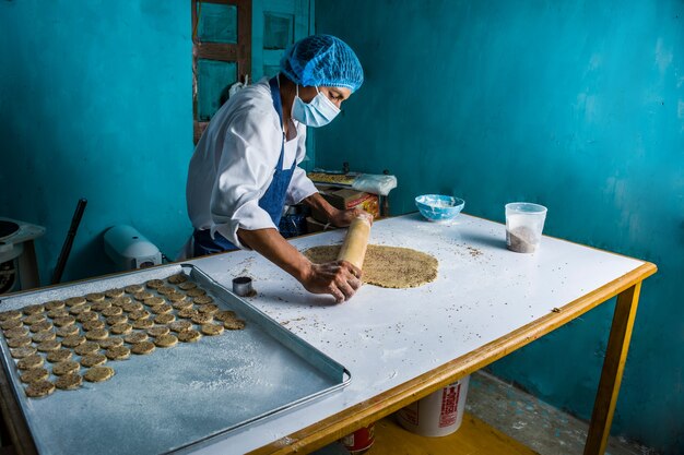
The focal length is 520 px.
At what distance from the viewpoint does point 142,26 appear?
10.4ft

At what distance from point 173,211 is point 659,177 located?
9.51 ft

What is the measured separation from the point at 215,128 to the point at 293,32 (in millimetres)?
2696

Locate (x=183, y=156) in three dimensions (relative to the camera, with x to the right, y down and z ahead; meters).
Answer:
(-1.08, -0.48, 3.54)

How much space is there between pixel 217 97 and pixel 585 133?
2663 mm

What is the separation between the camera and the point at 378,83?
405 centimetres

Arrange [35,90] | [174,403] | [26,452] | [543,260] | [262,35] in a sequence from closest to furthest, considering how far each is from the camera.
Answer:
[26,452] → [174,403] → [543,260] → [35,90] → [262,35]

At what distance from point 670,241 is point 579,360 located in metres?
0.87

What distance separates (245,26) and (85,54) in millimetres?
1388

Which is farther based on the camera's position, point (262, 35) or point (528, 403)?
point (262, 35)

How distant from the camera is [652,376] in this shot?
2707mm

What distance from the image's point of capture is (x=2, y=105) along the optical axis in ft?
9.34

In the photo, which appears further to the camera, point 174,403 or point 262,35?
point 262,35

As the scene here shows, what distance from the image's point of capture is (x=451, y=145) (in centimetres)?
355

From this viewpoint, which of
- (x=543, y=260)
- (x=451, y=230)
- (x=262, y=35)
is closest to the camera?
(x=543, y=260)

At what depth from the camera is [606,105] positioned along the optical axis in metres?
2.70

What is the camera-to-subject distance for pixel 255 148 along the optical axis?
1.74 meters

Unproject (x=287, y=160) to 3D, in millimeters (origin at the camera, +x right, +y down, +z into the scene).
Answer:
(-235, -289, 2258)

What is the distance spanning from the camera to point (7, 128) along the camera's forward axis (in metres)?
2.89

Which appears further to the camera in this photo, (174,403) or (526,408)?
(526,408)

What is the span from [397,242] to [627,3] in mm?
1678

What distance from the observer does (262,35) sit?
420cm

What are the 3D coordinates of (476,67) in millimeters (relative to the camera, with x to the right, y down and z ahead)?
(864, -1028, 3334)
